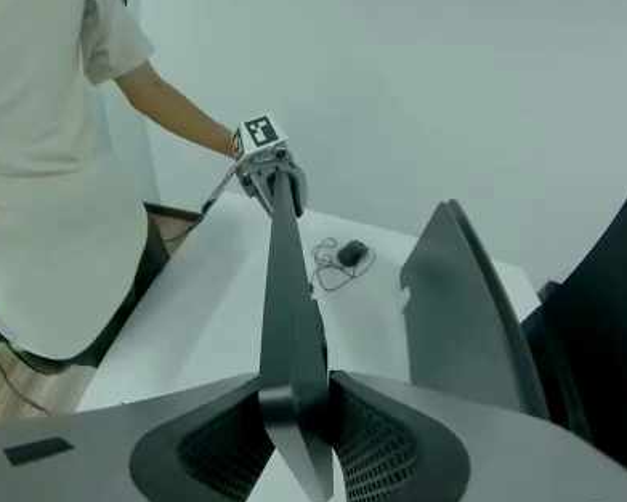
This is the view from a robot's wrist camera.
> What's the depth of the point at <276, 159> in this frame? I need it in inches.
16.9 in
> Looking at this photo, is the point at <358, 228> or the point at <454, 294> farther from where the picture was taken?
the point at <358, 228>
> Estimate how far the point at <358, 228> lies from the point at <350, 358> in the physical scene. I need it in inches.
17.3 in
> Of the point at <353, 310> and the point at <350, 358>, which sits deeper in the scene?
the point at <353, 310>
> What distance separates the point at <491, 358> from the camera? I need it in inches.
10.0 in
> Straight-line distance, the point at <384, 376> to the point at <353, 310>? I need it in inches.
6.3 in
